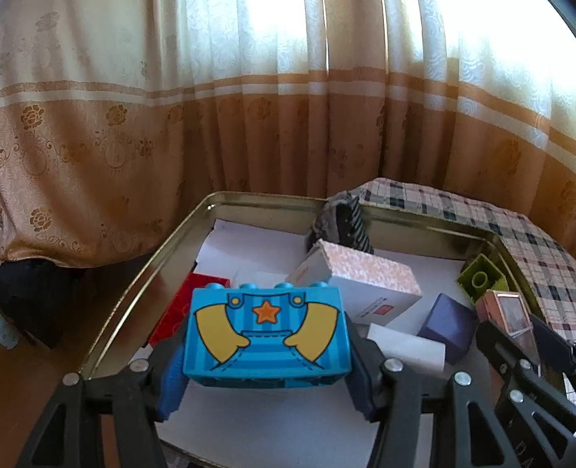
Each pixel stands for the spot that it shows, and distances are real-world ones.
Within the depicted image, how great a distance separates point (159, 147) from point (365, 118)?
78.6 cm

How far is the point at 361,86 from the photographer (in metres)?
0.45

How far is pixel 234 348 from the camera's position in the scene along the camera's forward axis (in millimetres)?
82

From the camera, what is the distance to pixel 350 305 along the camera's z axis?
0.414 ft

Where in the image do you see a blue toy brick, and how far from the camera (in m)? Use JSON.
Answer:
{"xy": [267, 339], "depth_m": 0.086}

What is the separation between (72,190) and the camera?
1.866 feet

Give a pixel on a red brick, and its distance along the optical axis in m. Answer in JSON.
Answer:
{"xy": [181, 306], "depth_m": 0.138}

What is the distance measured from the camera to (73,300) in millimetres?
672

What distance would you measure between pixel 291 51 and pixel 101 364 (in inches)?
28.95

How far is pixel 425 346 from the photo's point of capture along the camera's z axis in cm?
10.4

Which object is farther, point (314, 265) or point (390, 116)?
point (390, 116)

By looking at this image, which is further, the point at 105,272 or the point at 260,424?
the point at 105,272

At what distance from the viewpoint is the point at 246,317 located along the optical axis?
91mm

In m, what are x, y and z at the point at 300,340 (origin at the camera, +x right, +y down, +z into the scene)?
(0.005, 0.039, 0.086)

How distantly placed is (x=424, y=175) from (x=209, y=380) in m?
0.57

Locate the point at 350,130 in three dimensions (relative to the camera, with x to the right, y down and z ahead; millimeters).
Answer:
(146, -241, 534)

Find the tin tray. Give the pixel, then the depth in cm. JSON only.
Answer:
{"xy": [142, 275], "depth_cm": 13.3}

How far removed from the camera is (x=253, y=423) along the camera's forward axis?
105 millimetres

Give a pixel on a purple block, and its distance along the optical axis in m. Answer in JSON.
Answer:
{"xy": [447, 326], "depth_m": 0.134}

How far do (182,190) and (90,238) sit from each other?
46.4 centimetres

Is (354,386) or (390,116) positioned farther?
(390,116)
